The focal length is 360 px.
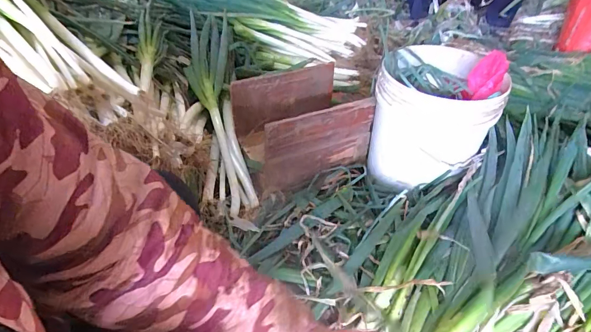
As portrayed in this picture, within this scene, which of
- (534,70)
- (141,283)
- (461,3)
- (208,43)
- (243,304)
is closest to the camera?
(141,283)

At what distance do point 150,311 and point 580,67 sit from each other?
1752mm

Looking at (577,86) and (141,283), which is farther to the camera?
(577,86)

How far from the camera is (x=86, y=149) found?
29.2 cm

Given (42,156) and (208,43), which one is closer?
(42,156)

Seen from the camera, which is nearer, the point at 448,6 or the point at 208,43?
the point at 208,43

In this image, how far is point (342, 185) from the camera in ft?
3.283

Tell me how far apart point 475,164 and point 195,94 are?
82.0 centimetres

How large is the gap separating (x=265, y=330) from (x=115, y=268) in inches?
6.39

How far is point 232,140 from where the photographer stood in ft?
3.525

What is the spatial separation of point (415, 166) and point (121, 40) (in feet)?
2.900

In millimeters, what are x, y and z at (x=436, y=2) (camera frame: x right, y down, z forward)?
(754, -873, 1927)

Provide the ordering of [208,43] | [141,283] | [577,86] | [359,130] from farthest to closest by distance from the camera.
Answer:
1. [208,43]
2. [577,86]
3. [359,130]
4. [141,283]

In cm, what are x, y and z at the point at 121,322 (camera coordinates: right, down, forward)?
(-15.5, 14.0, 32.0)

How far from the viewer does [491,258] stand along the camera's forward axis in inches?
24.74

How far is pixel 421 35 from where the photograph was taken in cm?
182.6

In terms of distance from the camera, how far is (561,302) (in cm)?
59.7

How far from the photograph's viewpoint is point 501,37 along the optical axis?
1.951 m

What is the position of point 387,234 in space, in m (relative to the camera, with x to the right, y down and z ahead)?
(0.213, 0.158, 0.830)

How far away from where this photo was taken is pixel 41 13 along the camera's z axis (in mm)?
808

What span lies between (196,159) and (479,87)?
27.73 inches

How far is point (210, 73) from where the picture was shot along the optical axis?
1.338 metres

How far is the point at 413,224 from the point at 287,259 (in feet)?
1.003
